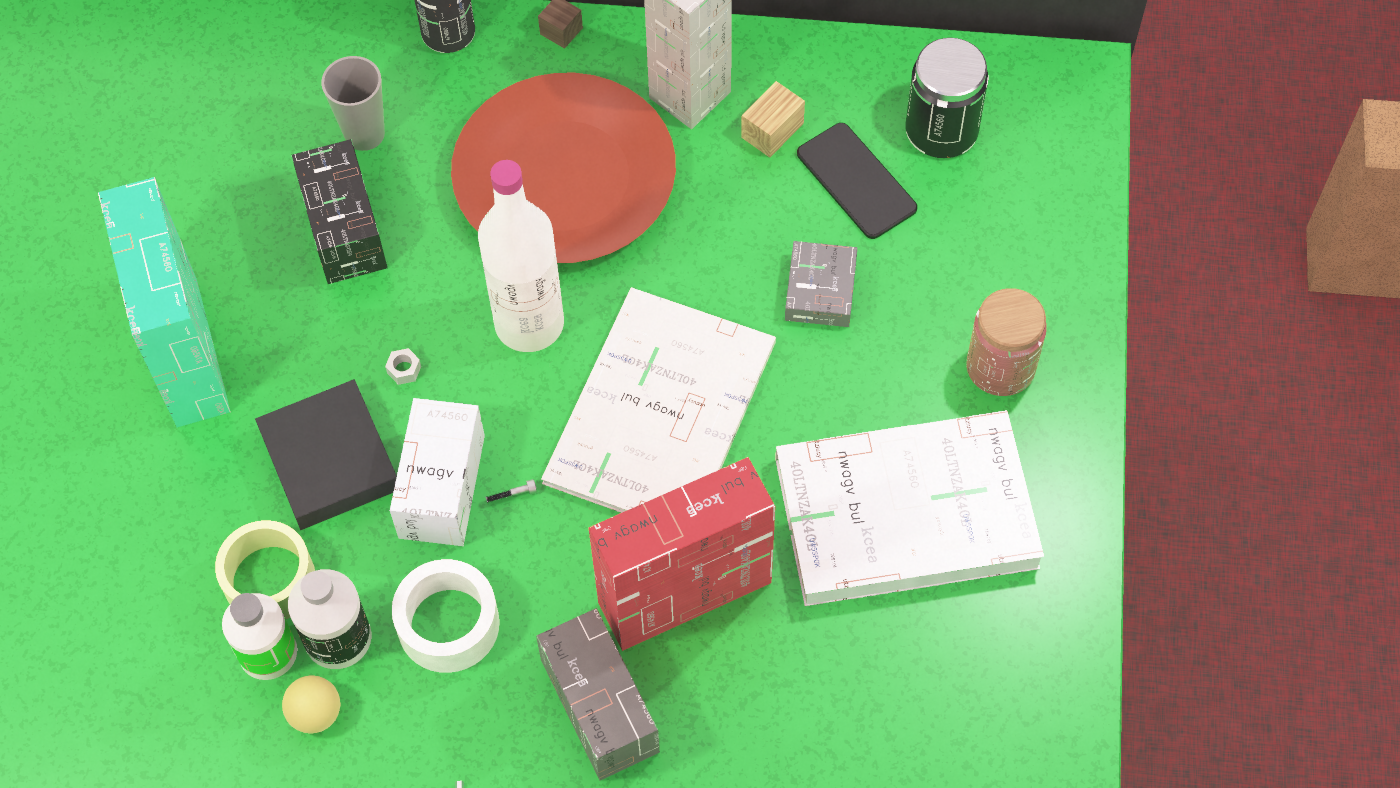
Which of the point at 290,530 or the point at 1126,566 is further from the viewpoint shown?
the point at 1126,566

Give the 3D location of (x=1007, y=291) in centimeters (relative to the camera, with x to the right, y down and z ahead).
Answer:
(31.8, -10.6, 237.9)

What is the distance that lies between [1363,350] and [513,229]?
1.651 meters

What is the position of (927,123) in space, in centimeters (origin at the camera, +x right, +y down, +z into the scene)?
(25.1, -29.8, 253.1)

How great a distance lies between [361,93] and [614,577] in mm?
729

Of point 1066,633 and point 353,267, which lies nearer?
point 1066,633

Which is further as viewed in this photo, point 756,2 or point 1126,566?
point 1126,566

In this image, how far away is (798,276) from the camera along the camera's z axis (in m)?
2.487

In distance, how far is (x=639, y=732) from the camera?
2212mm

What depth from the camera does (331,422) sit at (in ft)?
7.905

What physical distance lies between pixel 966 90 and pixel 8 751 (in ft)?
3.955

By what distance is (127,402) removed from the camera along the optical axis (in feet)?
8.064

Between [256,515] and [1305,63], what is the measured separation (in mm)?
2026

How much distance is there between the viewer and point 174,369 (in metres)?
2.339

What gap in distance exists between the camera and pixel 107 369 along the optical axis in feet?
8.123

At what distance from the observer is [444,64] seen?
265.1 centimetres

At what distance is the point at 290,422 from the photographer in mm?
2410

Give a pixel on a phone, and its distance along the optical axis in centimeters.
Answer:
(857, 180), 256.6 centimeters
